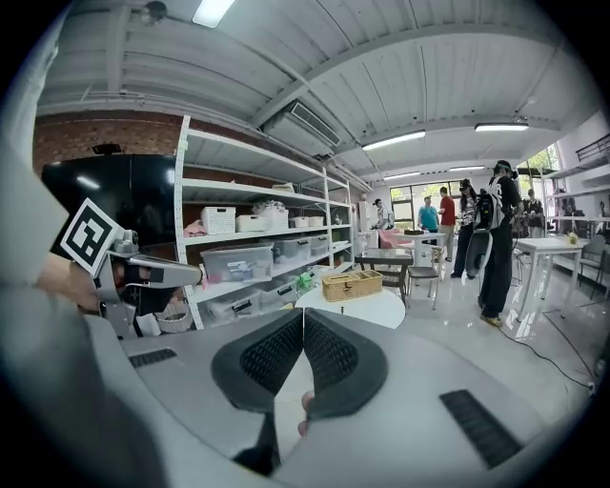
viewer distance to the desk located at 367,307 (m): 0.57
